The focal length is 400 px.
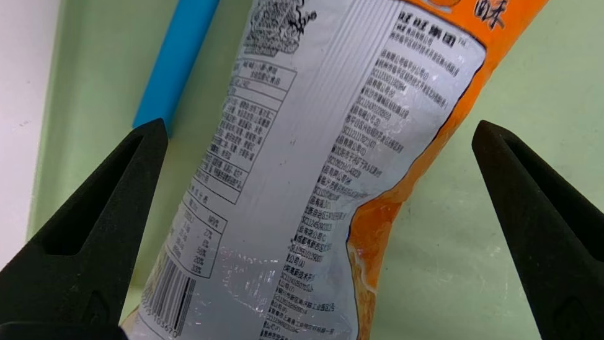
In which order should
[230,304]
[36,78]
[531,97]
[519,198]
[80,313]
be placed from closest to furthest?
[80,313] < [519,198] < [230,304] < [531,97] < [36,78]

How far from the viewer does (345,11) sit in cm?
11.3

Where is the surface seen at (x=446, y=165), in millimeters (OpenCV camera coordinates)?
(57, -2, 163)

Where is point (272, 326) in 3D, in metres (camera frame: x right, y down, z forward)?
(-0.009, 0.045, 0.119)

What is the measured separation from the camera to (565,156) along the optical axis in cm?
15.8

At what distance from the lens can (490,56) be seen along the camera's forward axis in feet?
0.379

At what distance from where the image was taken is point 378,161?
0.367ft

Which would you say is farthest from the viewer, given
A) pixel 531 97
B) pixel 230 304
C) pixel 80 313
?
pixel 531 97

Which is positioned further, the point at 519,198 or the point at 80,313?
the point at 519,198

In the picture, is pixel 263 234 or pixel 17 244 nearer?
pixel 263 234

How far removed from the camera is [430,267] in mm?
169

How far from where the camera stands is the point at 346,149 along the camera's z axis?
4.27 inches

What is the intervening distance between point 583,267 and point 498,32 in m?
0.069

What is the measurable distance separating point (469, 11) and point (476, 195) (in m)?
0.079

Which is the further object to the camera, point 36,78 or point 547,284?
point 36,78

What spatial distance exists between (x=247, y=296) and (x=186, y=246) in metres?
0.024

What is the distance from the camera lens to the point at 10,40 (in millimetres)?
176

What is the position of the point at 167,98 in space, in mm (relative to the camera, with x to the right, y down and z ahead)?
(-53, -28, 154)

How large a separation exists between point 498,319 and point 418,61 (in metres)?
0.119

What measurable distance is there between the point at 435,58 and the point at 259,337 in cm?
9.4

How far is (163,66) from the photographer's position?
0.494 feet

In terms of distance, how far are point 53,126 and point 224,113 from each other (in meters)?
0.102

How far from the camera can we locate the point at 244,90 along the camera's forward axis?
120mm
